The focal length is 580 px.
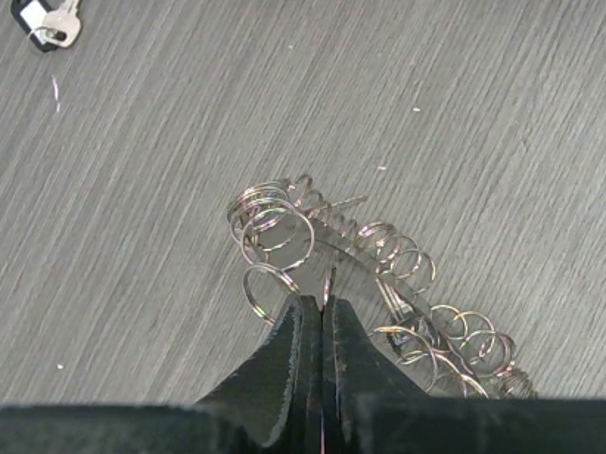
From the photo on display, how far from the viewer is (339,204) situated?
0.969 feet

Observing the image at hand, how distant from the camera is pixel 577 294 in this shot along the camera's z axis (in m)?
0.259

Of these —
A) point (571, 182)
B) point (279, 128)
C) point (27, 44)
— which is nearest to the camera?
point (571, 182)

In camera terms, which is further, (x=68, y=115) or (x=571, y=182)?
(x=68, y=115)

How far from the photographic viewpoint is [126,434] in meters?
0.033

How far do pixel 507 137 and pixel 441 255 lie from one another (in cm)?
6.6

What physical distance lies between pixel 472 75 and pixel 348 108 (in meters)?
0.064

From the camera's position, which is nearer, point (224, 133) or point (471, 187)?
point (471, 187)

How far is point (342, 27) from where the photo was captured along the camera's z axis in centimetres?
30.8

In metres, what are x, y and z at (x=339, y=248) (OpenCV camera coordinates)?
(0.019, 0.011, 0.292)

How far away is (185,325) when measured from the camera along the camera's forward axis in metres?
0.309

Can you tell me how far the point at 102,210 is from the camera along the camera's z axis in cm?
33.2

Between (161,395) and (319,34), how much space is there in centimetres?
20.9

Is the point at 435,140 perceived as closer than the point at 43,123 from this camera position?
Yes

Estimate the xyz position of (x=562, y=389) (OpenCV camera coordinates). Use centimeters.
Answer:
(11.8, 7.4, 25.6)

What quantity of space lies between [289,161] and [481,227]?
4.08 inches

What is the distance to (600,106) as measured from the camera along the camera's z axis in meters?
0.267

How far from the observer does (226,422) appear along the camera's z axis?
1.41 inches

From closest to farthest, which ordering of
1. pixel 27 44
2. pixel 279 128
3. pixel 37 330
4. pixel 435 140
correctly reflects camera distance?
pixel 435 140, pixel 279 128, pixel 37 330, pixel 27 44

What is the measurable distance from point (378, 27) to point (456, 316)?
15.4cm

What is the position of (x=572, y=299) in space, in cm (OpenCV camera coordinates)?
(12.4, 3.4, 25.9)

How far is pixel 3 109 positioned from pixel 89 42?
0.223 feet

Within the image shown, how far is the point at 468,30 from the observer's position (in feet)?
0.949
